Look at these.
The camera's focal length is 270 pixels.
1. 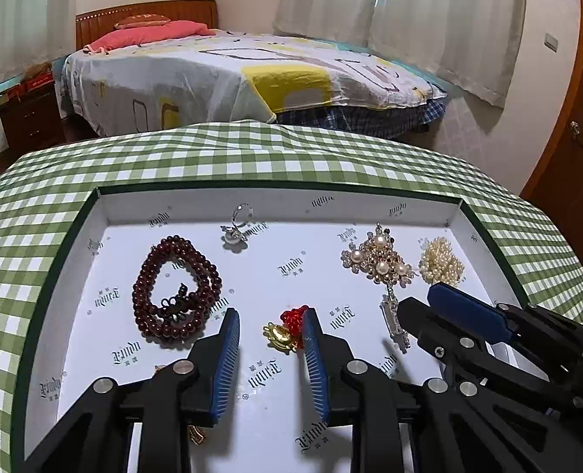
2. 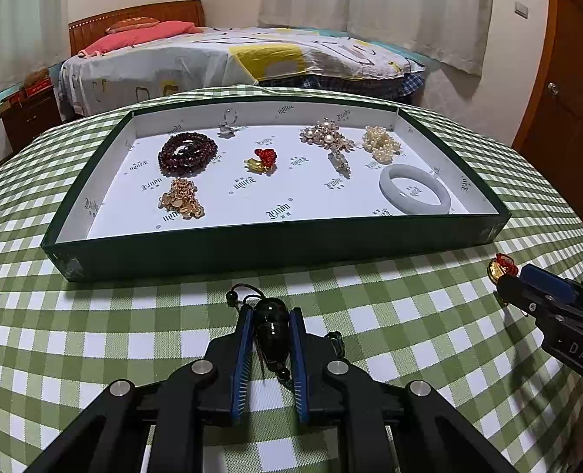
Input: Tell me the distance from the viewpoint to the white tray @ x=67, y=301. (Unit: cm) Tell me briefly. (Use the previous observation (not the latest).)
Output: The depth of the white tray @ x=67, y=301 is 11.5 cm.
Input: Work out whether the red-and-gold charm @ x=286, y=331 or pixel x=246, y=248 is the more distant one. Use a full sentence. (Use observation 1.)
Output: When the red-and-gold charm @ x=286, y=331 and pixel x=246, y=248 are compared by camera distance, the farther is pixel x=246, y=248.
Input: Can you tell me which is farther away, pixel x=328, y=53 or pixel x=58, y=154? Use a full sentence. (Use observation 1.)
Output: Checking pixel x=328, y=53 against pixel x=58, y=154, the farther from the camera turns out to be pixel x=328, y=53.
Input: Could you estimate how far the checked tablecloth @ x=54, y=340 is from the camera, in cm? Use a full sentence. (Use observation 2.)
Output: The distance between the lens and the checked tablecloth @ x=54, y=340 is 9.6 cm.
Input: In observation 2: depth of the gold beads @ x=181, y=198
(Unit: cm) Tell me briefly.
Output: The gold beads @ x=181, y=198 sit 17.3 cm from the camera.
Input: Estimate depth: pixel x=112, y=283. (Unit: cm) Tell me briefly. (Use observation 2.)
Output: From the lens, pixel x=112, y=283 is about 12.9 cm away.
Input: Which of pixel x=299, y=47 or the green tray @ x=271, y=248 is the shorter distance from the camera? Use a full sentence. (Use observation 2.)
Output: Of pixel x=299, y=47 and the green tray @ x=271, y=248, the one in front from the camera's view is the green tray @ x=271, y=248.
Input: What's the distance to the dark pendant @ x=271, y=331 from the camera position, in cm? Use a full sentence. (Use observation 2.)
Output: The camera is separated from the dark pendant @ x=271, y=331 by 10.7 cm.
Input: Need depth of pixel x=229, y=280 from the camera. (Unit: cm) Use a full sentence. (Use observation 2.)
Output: From where the picture was taken, pixel x=229, y=280 is about 14.1 cm away.
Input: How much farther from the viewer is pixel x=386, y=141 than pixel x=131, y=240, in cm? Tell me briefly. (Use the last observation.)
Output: The range offset of pixel x=386, y=141 beyond pixel x=131, y=240 is 15.1 cm.
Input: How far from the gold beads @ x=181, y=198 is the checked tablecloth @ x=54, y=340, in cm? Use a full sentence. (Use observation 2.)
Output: The estimated distance from the gold beads @ x=181, y=198 to the checked tablecloth @ x=54, y=340 is 12.6 cm.
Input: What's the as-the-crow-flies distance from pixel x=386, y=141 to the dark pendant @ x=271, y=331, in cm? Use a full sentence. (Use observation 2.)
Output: Going straight from pixel x=386, y=141 to the dark pendant @ x=271, y=331 covers 23.6 cm.
